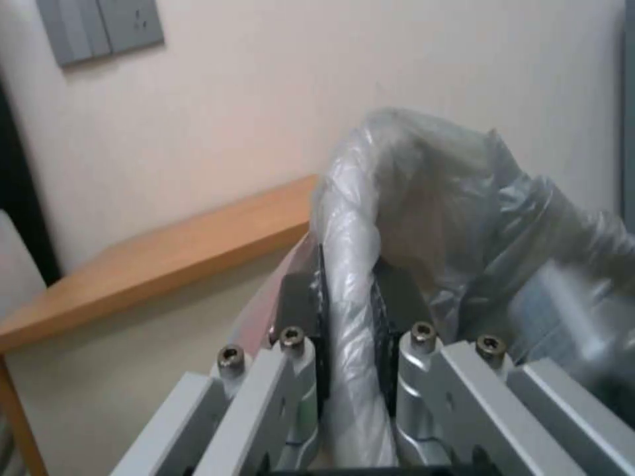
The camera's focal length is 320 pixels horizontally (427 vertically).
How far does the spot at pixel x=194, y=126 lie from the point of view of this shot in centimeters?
59.2cm
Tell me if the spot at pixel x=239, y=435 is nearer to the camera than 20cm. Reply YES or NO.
YES
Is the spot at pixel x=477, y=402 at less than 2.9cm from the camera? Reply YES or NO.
NO
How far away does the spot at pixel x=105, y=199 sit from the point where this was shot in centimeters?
58.0cm
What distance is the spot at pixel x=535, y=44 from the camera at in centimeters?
64.8cm
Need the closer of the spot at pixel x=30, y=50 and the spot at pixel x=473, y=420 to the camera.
The spot at pixel x=473, y=420
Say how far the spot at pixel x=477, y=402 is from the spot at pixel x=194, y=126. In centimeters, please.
61.2cm
